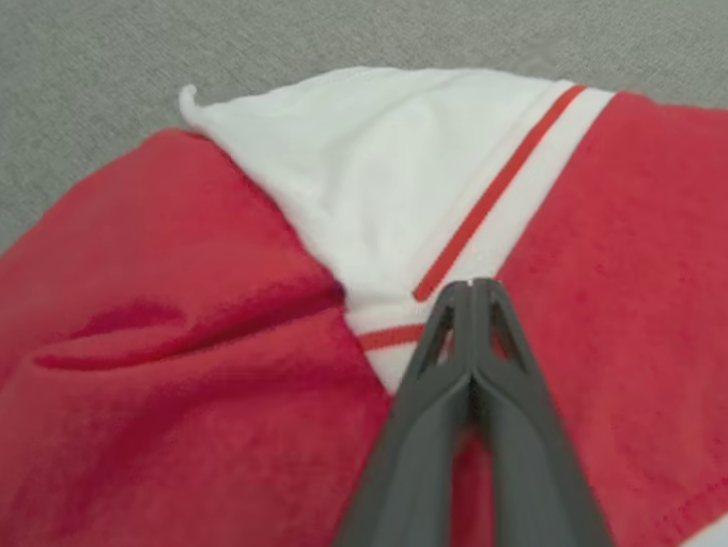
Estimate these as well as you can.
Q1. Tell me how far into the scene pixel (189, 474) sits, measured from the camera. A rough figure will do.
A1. roughly 9 cm

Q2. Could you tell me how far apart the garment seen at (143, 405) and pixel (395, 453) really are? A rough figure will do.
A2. roughly 5 cm

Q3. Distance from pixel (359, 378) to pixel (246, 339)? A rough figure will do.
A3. roughly 2 cm

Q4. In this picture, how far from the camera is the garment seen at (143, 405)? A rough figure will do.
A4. roughly 9 cm

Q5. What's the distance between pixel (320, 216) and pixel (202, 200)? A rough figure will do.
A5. roughly 3 cm

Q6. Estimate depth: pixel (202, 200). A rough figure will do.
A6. roughly 12 cm

